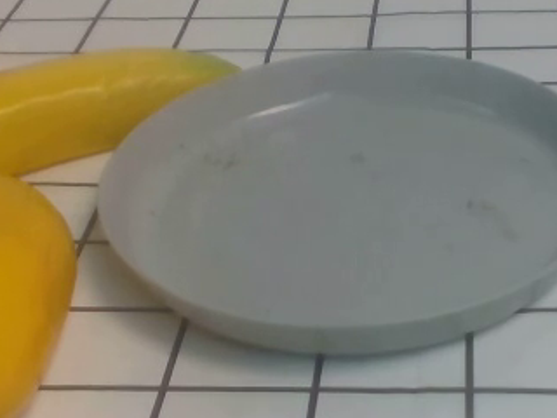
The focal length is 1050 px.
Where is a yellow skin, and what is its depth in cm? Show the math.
Pixel: (14, 122)
Endpoints: (2, 72), (40, 167)
Span in the image = √((40 − 2)² + (167 − 72)²) = 102 px
True span ≈ 3.9 cm
Depth = focal length × true span / span in the image = 1050 × 3.9 / 102 = 40.1 cm
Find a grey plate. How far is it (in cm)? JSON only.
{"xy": [362, 201], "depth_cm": 41.2}
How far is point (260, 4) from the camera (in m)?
0.58
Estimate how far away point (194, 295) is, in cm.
37.9
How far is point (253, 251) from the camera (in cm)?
39.2
